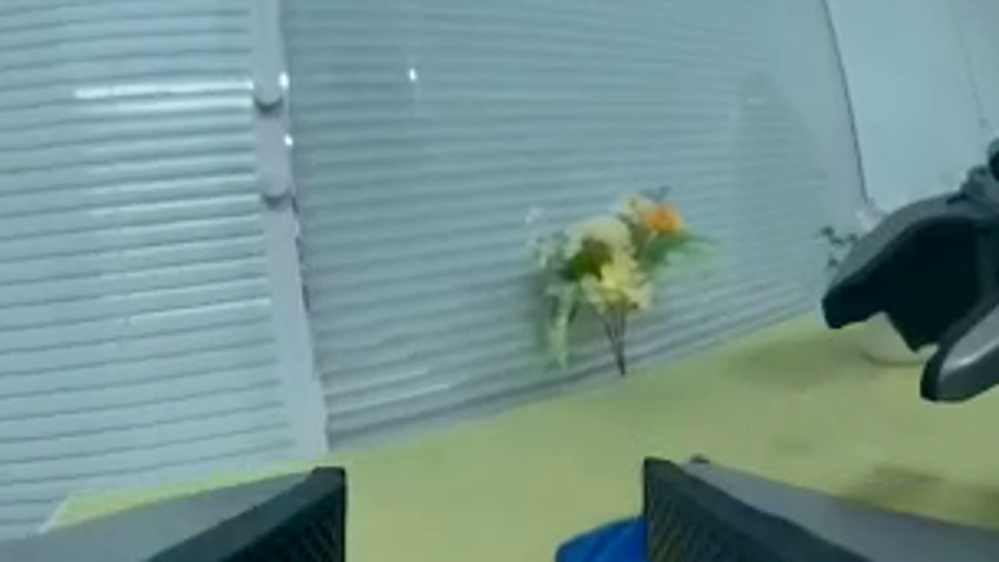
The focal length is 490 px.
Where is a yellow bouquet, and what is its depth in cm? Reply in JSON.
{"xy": [599, 267], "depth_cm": 54.5}
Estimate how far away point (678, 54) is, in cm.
70.1
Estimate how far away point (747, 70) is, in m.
0.758
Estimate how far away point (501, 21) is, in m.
0.593
